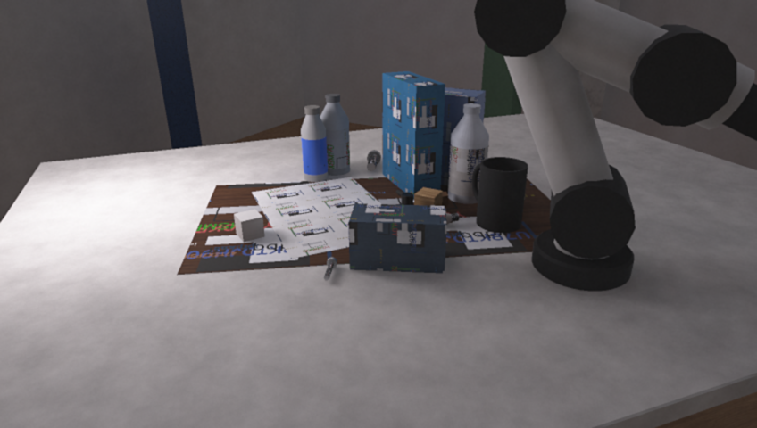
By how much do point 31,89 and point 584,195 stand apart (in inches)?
117.15

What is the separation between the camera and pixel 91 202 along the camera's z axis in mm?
1005

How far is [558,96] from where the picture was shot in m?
0.65

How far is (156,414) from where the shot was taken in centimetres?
51.7

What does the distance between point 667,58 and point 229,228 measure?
0.68 meters

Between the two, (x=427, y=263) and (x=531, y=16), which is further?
(x=427, y=263)

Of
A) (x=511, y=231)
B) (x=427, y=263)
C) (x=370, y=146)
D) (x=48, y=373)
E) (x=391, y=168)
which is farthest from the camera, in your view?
(x=370, y=146)

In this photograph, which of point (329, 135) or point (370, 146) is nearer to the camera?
point (329, 135)

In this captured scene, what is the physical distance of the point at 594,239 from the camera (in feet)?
2.27

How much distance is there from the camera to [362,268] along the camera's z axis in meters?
0.77

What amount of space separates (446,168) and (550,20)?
0.48 metres

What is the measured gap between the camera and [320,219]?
3.043 feet

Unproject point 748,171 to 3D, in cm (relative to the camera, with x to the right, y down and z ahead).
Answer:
(79.9, -9.2, 114.6)

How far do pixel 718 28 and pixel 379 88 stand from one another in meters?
2.31

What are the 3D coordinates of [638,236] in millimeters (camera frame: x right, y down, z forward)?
(423, 37, 863)

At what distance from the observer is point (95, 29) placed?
2964 mm

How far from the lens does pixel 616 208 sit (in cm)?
66.7
